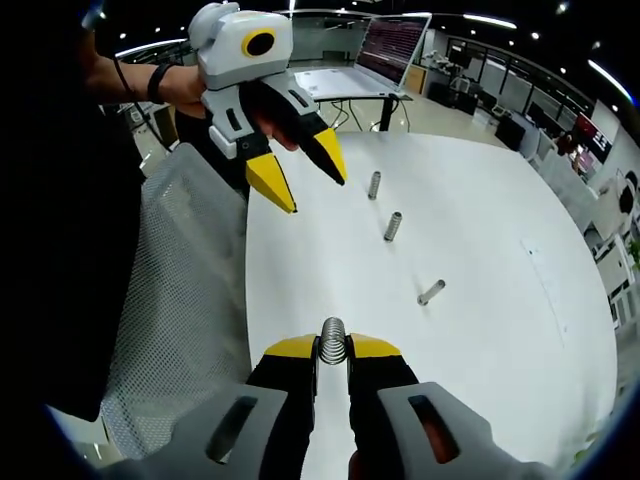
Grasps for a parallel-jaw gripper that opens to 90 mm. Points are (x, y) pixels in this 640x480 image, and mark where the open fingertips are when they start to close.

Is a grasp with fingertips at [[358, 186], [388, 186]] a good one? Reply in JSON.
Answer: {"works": true}

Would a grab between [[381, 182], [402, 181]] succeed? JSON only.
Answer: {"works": false, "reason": "misses"}

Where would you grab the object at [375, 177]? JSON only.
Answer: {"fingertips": [[362, 187], [384, 185]]}

